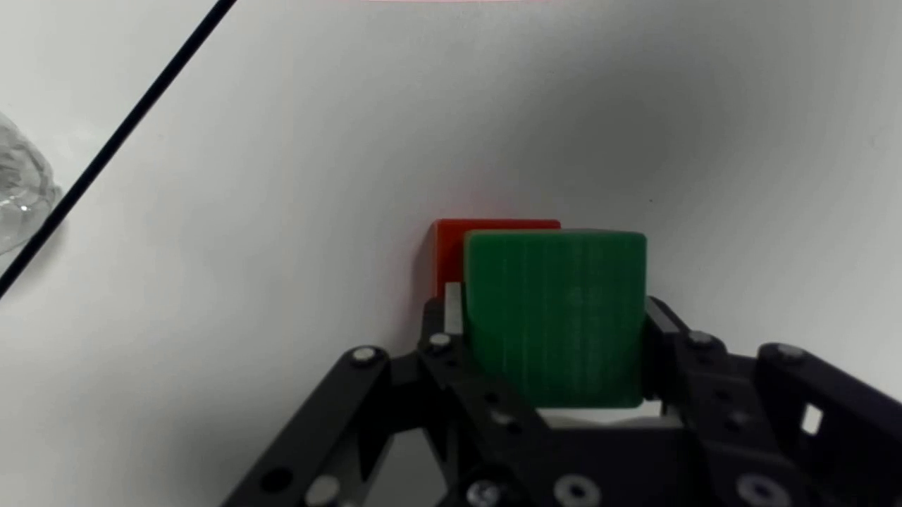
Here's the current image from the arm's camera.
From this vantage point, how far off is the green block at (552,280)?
138 mm
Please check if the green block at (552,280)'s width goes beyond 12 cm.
no
